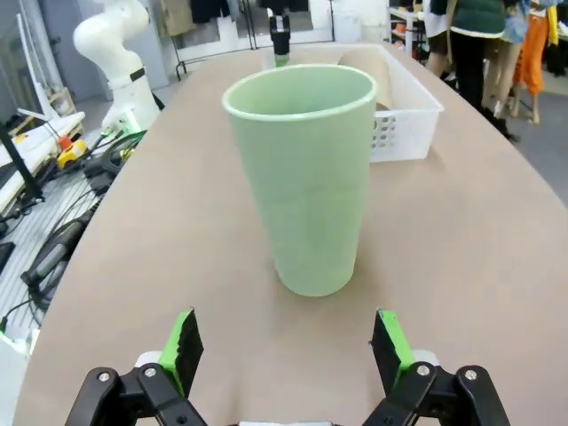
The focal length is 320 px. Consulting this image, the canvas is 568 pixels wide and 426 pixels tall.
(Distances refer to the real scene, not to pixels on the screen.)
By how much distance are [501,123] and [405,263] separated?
7.633 ft

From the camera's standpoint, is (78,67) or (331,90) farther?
(78,67)

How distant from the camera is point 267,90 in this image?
0.662 feet

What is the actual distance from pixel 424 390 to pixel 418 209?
264mm

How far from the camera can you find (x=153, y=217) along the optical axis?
360 mm

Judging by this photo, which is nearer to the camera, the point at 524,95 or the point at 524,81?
the point at 524,81

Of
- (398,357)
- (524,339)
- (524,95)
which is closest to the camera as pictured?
(398,357)

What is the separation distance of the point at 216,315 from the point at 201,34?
13.552 ft

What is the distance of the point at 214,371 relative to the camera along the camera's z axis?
21.9 centimetres

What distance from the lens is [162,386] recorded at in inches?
3.32

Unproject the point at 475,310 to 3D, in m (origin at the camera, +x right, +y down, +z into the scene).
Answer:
(0.154, 0.070, 0.222)

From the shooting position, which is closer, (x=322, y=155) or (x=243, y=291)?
(x=322, y=155)

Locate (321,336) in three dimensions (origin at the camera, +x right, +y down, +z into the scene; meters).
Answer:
(0.028, 0.085, 0.231)

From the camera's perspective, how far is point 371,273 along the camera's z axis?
0.871 ft

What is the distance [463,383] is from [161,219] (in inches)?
13.47

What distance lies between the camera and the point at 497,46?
1572 millimetres

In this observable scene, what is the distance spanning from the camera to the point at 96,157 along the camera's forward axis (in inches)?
29.89

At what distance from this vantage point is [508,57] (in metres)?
1.55

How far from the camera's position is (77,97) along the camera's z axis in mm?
4059

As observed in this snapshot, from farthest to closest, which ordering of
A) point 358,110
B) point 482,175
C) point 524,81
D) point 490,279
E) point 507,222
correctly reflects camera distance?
point 524,81
point 482,175
point 507,222
point 490,279
point 358,110

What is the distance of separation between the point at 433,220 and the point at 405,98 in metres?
0.22

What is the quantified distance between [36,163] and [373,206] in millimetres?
995

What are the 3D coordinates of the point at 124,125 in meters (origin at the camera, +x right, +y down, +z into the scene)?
(-0.453, -0.278, 0.812)
